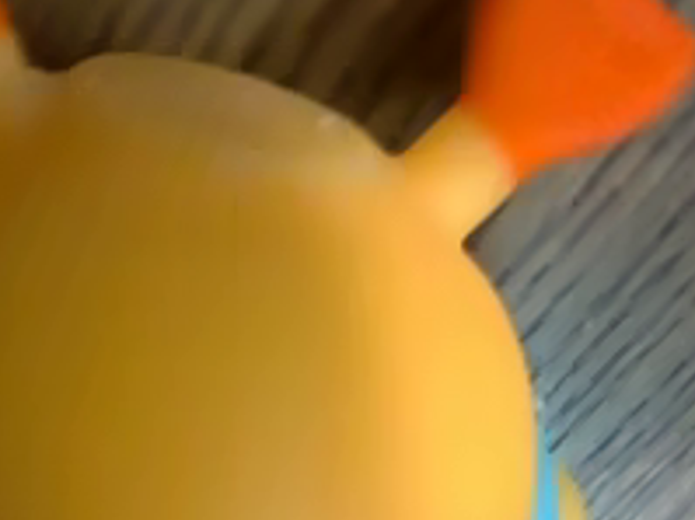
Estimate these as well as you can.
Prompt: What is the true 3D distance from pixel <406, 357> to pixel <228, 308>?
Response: About 0.012 m.

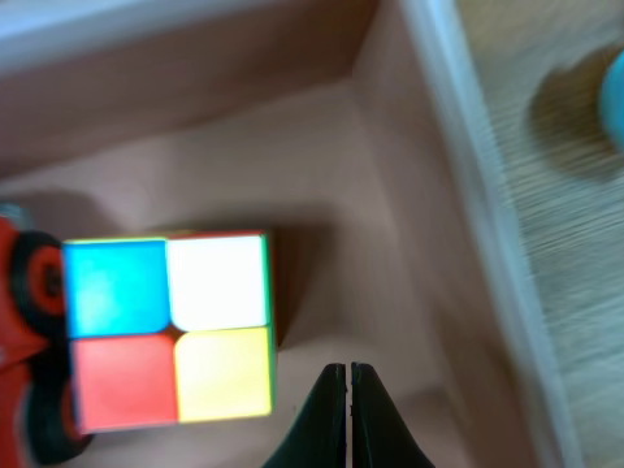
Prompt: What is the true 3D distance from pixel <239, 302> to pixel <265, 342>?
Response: About 0.011 m.

